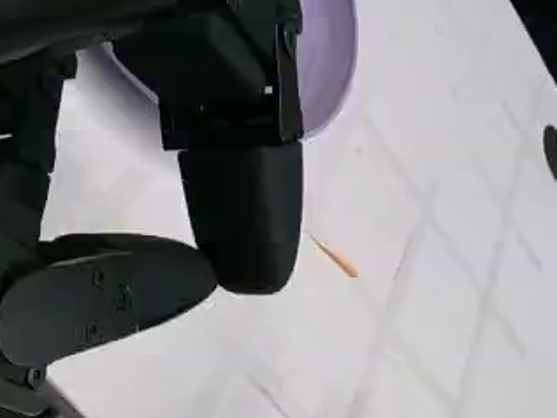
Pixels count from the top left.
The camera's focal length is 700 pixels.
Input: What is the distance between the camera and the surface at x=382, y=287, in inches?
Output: About 16.6 in
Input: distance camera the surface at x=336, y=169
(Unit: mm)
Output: About 406 mm
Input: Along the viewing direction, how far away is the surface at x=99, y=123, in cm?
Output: About 28.6 cm
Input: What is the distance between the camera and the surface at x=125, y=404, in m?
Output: About 0.273 m
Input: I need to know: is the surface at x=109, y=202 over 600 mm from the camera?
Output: No
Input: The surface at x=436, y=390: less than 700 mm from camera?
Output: Yes
